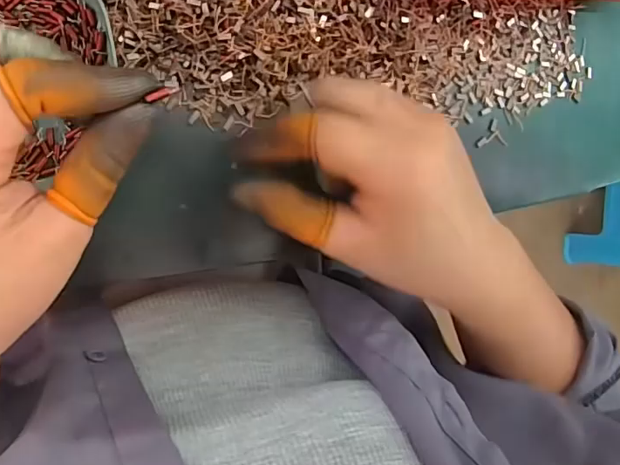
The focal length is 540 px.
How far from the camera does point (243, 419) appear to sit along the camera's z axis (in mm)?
214

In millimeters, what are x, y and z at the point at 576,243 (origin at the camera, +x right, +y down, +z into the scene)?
(697, 43, 1260)

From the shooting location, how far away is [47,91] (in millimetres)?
144

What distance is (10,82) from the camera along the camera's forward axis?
0.14m

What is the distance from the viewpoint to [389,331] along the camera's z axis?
25.5 cm

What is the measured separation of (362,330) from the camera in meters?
0.26

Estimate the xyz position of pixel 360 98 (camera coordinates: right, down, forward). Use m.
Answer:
(0.023, -0.055, 0.221)

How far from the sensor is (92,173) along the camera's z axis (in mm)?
167

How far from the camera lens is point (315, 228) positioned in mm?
231

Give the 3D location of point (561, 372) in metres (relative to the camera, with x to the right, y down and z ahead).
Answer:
(0.156, 0.084, 0.291)

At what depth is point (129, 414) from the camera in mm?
219

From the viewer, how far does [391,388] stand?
224 millimetres
